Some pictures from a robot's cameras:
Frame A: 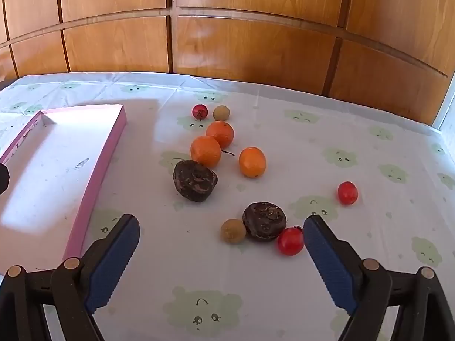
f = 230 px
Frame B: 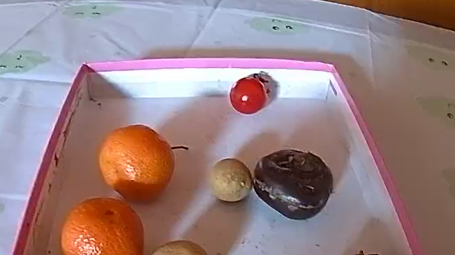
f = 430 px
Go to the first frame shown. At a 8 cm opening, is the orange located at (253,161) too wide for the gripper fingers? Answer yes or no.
No.

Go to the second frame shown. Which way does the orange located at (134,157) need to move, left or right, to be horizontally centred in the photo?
Right.

